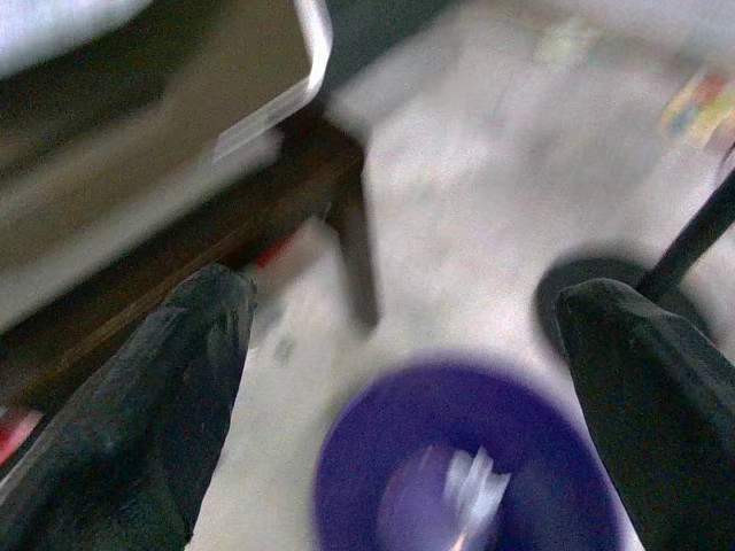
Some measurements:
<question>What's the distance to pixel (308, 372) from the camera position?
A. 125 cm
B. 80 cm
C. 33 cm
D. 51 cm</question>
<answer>B</answer>
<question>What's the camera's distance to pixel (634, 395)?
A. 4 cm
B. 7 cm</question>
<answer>B</answer>
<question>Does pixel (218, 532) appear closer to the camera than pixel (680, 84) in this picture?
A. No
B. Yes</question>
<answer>B</answer>
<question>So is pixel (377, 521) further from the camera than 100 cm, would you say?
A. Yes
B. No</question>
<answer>B</answer>
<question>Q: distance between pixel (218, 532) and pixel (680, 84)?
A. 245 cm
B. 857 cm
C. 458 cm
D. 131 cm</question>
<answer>D</answer>
